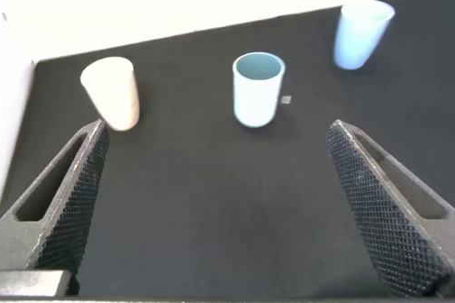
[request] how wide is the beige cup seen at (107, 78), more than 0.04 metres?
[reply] yes
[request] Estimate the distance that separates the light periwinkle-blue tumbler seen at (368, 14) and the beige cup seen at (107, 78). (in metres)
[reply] 0.456
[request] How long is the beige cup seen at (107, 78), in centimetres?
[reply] 11.7
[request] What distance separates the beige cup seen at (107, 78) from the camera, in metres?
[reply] 0.456
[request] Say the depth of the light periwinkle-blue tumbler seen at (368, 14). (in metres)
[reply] 0.500
